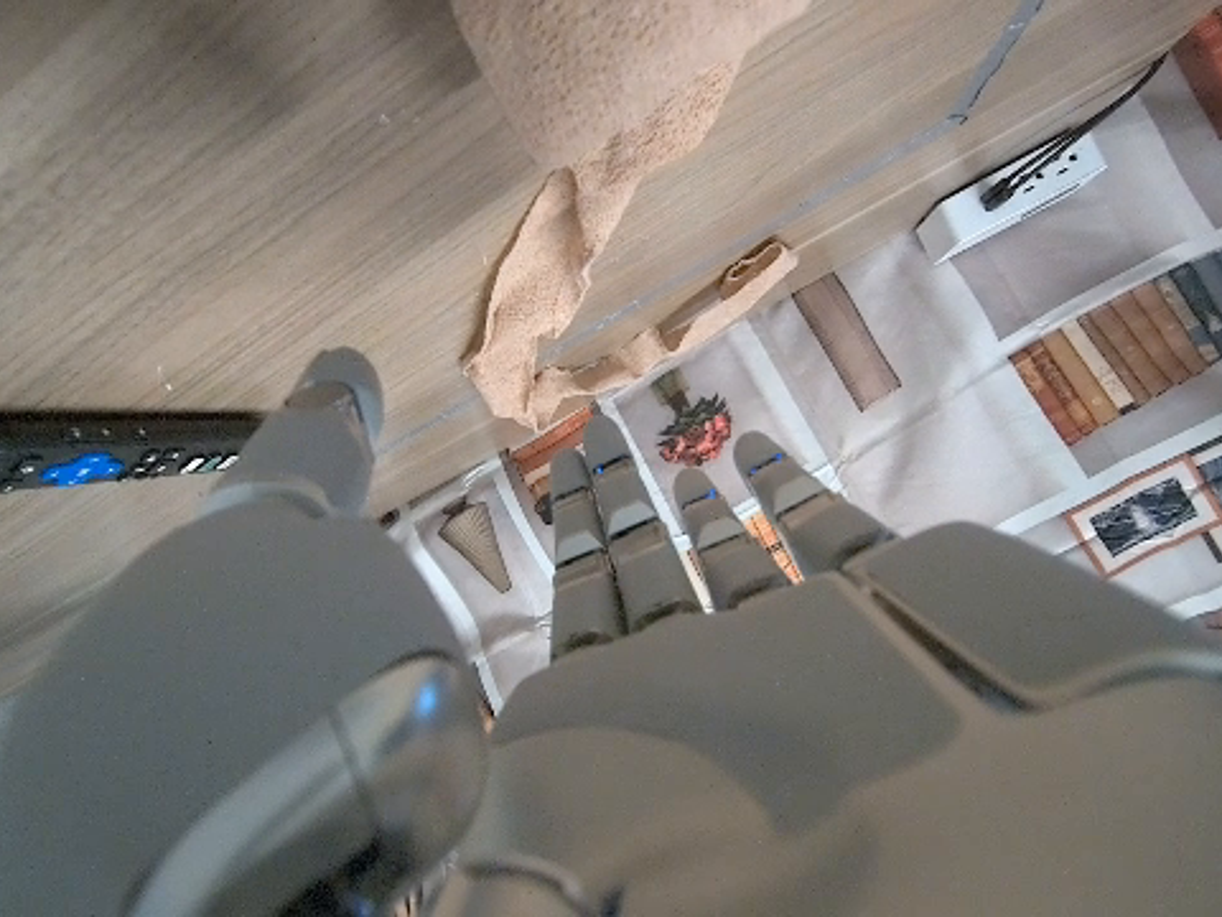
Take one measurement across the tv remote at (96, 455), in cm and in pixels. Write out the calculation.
Actual span ≈ 2.9 cm
Endpoints: (96, 413), (96, 480)
Span in pixels = 480 − 413 = 67 px
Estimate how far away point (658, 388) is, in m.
0.708
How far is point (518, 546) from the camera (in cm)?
75.9
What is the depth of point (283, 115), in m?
0.158
